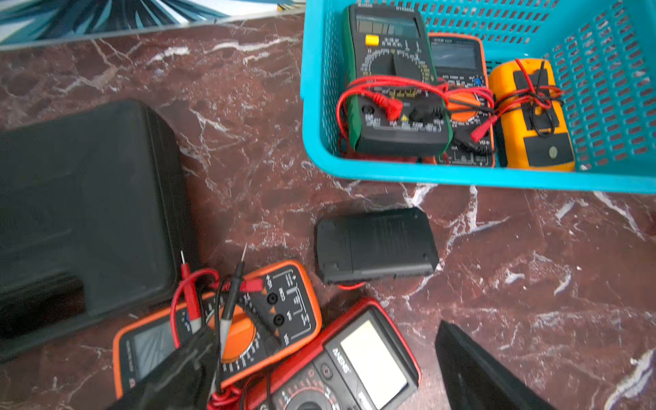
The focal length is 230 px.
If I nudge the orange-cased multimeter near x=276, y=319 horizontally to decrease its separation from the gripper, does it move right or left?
right

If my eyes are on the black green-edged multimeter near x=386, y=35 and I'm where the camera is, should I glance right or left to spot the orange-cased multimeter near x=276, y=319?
left

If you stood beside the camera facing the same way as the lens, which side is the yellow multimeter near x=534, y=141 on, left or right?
right

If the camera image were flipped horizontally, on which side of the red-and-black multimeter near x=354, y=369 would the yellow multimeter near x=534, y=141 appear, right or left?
left

